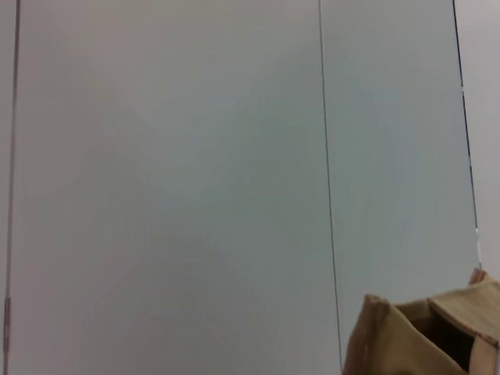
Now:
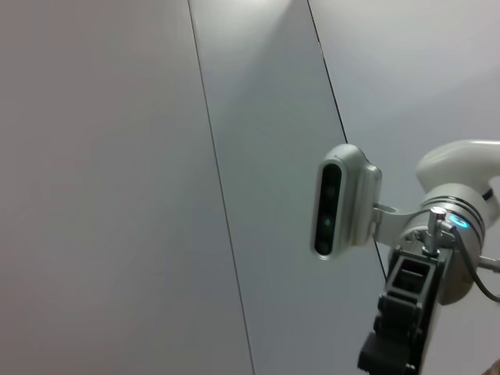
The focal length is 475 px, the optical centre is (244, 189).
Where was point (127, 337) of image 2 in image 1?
[223, 202]
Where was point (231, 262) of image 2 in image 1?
[324, 148]
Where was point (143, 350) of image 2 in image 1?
[236, 217]
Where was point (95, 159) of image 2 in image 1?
[204, 21]
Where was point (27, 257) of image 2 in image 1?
[139, 111]
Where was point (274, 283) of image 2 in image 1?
[362, 177]
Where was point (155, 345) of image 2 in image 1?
[246, 214]
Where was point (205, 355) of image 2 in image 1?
[291, 232]
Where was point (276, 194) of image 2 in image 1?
[376, 85]
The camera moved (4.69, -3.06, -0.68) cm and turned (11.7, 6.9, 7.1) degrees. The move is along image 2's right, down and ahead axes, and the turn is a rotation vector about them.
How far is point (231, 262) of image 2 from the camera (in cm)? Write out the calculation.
Match in image 1: (324, 148)
Lens distortion: small
Corrected for the turn = (324, 148) rotated by (-11.7, -6.9, -7.1) degrees = (266, 239)
Shift in x = 266 − 231 = 35 px
Pixels from centre = 266 − 244 = 22 px
Depth = (focal length × move right − pixels from centre × move ahead) ÷ shift = (475 × 4.69 − 22 × (-0.68)) ÷ 35 = (2227.75 − (-14.96)) ÷ 35 = 2242.71 ÷ 35 = 64.1 cm
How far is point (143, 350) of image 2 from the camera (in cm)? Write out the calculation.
Match in image 1: (236, 217)
Lens distortion: small
Corrected for the turn = (236, 217) rotated by (-11.7, -6.9, -7.1) degrees = (187, 322)
Shift in x = 187 − 143 = 44 px
Pixels from centre = 187 − 244 = -57 px
Depth = (focal length × move right − pixels from centre × move ahead) ÷ shift = (475 × 4.69 − (-57) × (-0.68)) ÷ 44 = (2227.75 − 38.76) ÷ 44 = 2188.99 ÷ 44 = 49.7 cm
